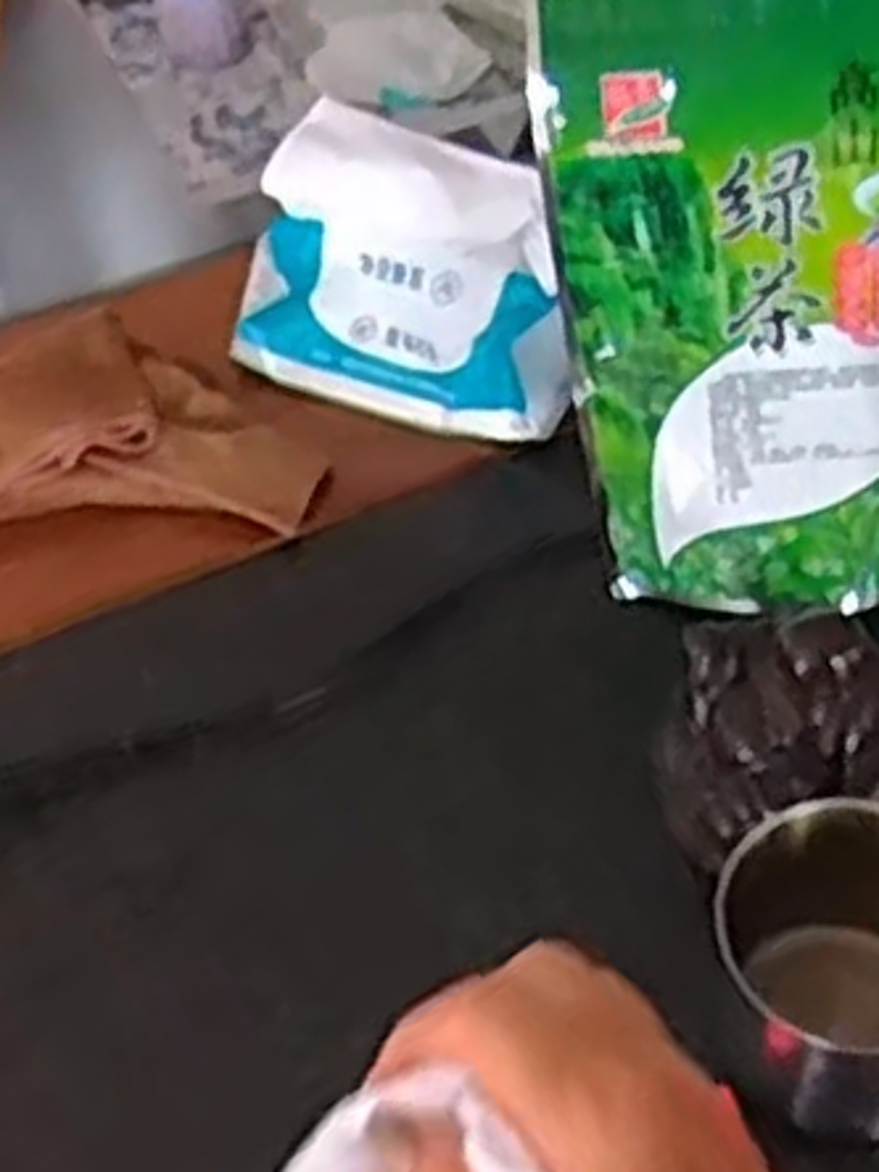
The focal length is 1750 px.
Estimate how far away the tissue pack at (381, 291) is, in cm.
78.2
